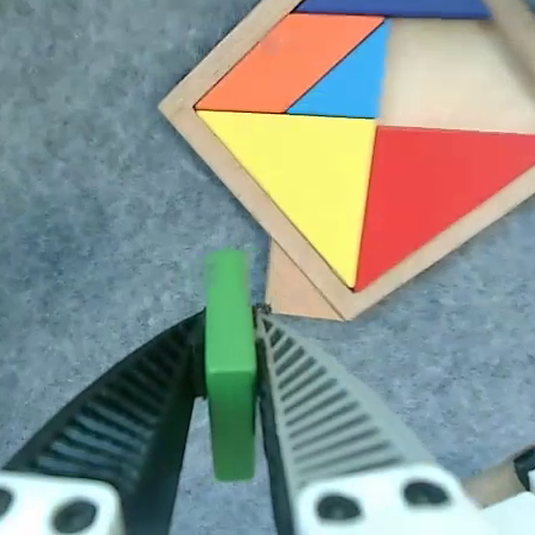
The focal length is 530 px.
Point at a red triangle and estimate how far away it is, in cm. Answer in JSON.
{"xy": [434, 176], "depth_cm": 20.2}
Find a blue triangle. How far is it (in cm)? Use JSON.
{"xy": [349, 90], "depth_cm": 19.5}
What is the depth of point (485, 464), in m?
0.252
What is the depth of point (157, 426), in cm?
9.3
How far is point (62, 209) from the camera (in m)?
0.241
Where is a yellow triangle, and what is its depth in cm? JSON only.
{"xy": [310, 160], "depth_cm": 20.7}
